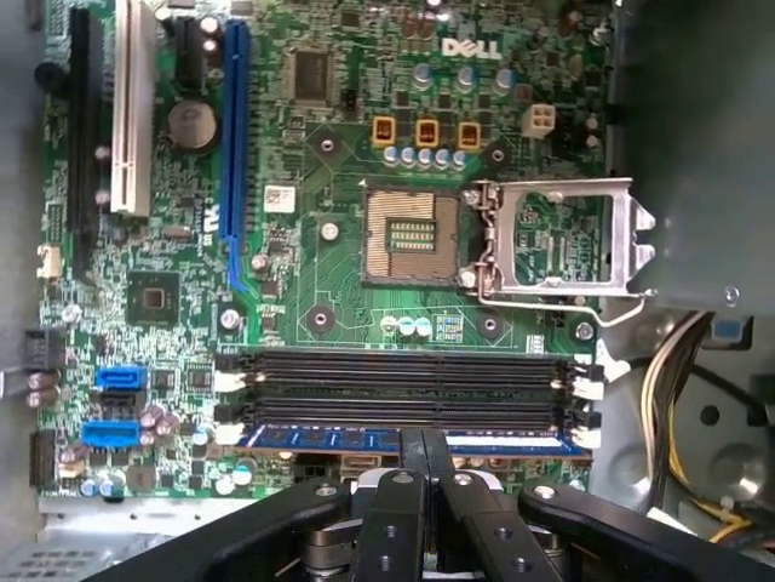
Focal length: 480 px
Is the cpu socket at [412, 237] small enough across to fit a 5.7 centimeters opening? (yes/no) Yes
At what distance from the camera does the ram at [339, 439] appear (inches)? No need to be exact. I'd estimate 8 inches.
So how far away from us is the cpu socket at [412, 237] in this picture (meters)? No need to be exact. Maybe 0.21 meters.
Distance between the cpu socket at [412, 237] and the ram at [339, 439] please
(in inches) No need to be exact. ~4 inches
